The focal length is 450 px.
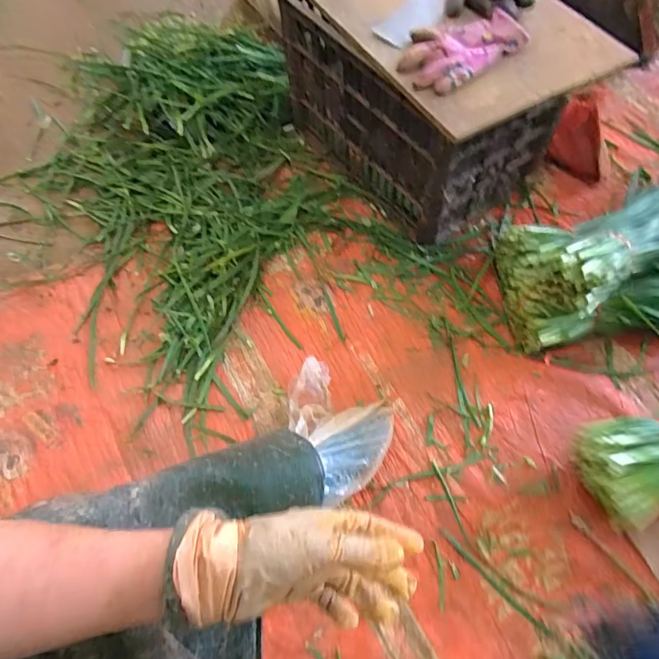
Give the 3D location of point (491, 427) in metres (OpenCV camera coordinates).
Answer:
(0.268, 0.163, 0.713)

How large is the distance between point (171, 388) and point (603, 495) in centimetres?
69.2

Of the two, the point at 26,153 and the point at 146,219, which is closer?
the point at 146,219

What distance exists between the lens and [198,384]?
769 millimetres

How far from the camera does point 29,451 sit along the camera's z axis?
724mm

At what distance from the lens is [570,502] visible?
652 mm

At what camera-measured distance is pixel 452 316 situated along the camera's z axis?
812 millimetres

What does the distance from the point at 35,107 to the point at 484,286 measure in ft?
3.72

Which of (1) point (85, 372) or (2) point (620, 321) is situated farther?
(1) point (85, 372)

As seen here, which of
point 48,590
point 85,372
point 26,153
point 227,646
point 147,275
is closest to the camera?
point 48,590

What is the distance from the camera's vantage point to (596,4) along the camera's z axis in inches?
42.89

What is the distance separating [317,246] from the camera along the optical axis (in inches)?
35.71

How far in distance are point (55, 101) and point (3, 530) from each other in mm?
1186

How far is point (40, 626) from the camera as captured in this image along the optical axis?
0.25 metres

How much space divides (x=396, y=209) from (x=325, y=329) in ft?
0.95

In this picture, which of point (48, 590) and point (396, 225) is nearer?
point (48, 590)

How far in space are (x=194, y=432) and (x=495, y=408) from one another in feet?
1.66

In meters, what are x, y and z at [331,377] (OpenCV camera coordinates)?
(0.005, 0.086, 0.774)

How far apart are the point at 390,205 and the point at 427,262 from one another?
0.483 feet

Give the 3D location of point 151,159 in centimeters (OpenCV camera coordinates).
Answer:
(-37.9, -36.3, 100.6)

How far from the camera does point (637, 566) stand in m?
0.59

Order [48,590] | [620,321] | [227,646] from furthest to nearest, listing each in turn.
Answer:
[620,321], [227,646], [48,590]

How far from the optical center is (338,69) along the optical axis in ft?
2.72
